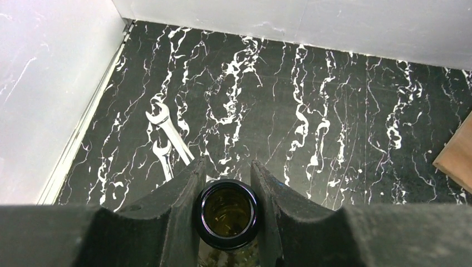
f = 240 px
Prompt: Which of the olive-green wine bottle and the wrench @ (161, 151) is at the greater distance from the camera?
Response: the wrench

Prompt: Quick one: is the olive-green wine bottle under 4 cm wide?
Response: yes

